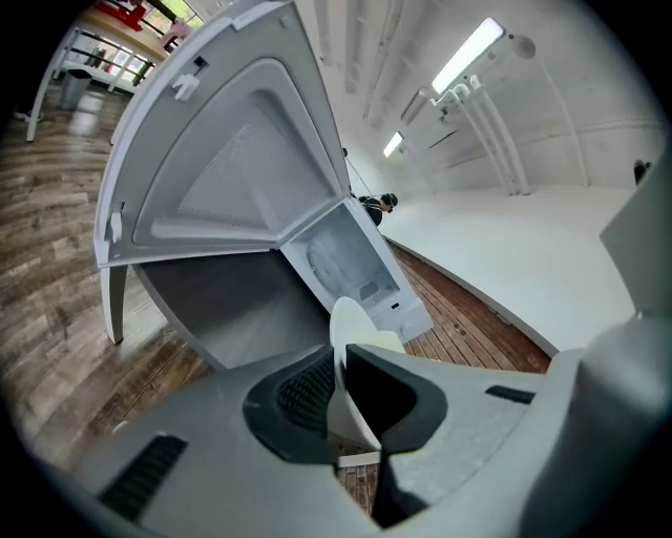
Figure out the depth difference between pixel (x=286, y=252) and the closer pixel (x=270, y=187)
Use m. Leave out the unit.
0.228
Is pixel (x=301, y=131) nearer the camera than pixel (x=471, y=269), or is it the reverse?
pixel (x=301, y=131)
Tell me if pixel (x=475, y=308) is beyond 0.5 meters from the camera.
yes
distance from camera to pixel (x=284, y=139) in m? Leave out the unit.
0.124
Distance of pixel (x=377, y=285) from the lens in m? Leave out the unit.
0.555
